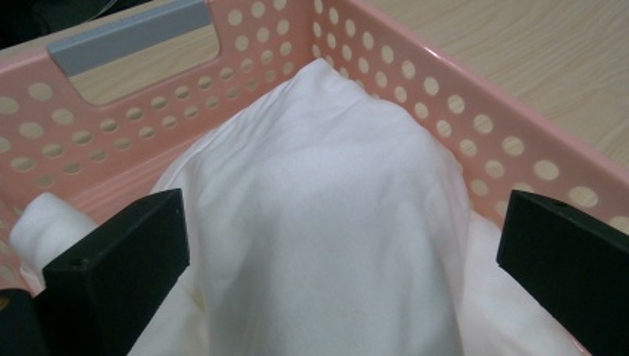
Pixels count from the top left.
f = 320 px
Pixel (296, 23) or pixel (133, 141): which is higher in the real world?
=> pixel (296, 23)
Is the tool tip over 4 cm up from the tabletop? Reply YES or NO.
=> YES
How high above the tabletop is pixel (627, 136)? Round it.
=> approx. 0 cm
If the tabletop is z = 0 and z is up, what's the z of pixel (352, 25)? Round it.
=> approx. 7 cm
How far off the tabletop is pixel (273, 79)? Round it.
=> approx. 2 cm
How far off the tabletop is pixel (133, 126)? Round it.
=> approx. 4 cm
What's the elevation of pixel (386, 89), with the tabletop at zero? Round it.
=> approx. 5 cm
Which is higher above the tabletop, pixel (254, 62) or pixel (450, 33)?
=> pixel (254, 62)
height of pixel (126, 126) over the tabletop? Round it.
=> approx. 4 cm
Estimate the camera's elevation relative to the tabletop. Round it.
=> approx. 18 cm
